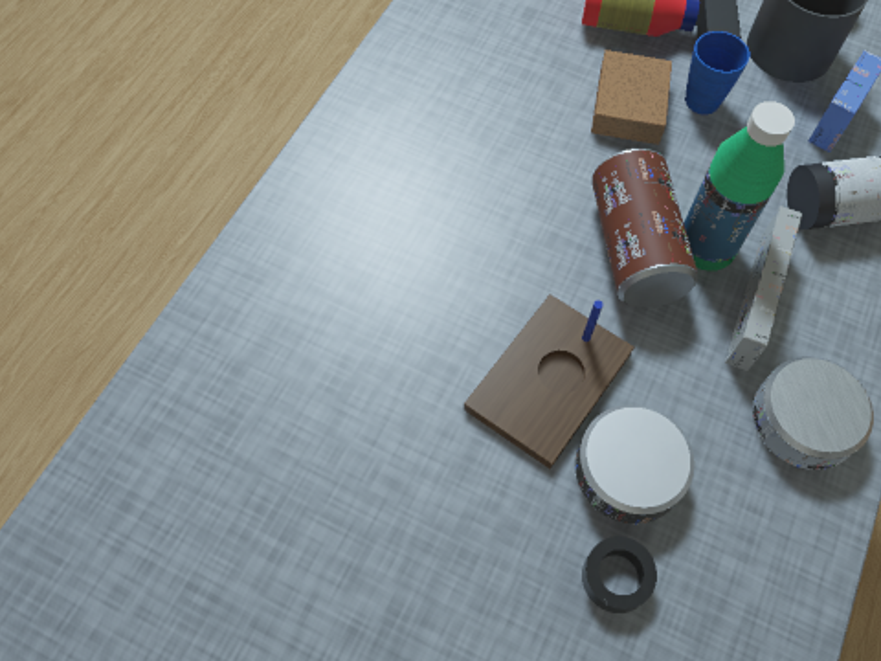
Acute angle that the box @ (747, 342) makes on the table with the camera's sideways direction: 67 degrees
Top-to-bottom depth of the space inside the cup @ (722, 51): 2.5 inches
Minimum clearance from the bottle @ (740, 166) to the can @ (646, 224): 0.2 inches
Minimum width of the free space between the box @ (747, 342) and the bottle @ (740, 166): 0.6 inches
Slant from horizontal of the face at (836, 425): 0 degrees
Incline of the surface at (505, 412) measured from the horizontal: 0 degrees
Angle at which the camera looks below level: 63 degrees
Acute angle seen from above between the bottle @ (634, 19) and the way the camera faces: 80 degrees
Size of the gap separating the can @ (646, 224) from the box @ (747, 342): 1.8 inches
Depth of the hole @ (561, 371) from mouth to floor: 0.3 inches
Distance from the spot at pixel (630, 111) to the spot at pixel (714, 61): 4.1 inches
